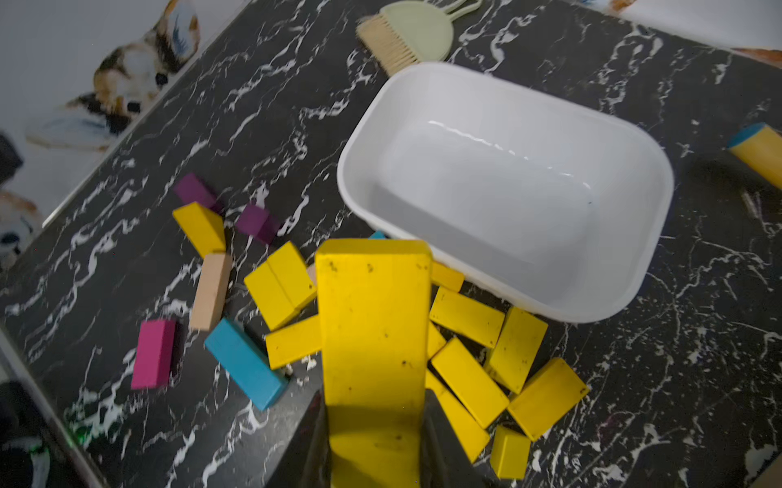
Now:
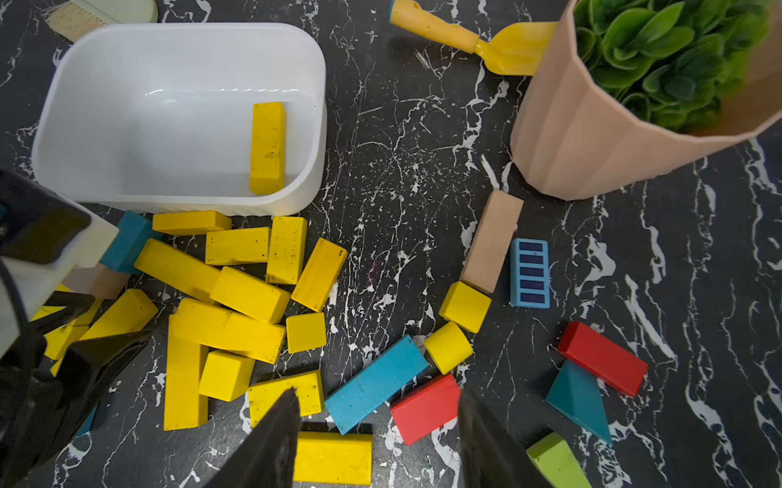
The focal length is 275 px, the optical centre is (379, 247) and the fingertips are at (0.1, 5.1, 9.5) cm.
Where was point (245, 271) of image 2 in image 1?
[472, 354]
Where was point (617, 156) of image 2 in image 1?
out of view
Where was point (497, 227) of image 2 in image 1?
out of view
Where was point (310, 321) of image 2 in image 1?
[519, 445]
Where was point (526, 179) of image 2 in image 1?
out of view
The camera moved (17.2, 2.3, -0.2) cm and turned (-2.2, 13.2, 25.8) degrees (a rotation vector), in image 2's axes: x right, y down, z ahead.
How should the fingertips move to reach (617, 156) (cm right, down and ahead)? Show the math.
Match in image 1: out of view, so can't triangulate
Estimated depth ≈ 18.2 cm
Right of the camera ≈ 15.8 cm
Down from the camera ≈ -5.6 cm
Offset = (right, down, depth) - fingertips = (15.8, -5.6, 18.2) - (0.1, 5.1, 9.5) = (15.7, -10.7, 8.7) cm
Between the fingers? no
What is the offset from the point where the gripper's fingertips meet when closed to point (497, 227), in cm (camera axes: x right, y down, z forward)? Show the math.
Match in image 1: out of view, so can't triangulate
Estimated depth ≈ 25.6 cm
Right of the camera = (x - centre x) · depth / focal length = (497 - 379) · 25.6 / 275 = 11.0 cm
Down from the camera = (y - centre y) · depth / focal length = (227 - 247) · 25.6 / 275 = -1.9 cm
Offset = (right, down, depth) - fingertips = (11.0, -1.9, 25.6) - (0.1, 5.1, 9.5) = (10.9, -7.0, 16.1) cm
Between the fingers? no
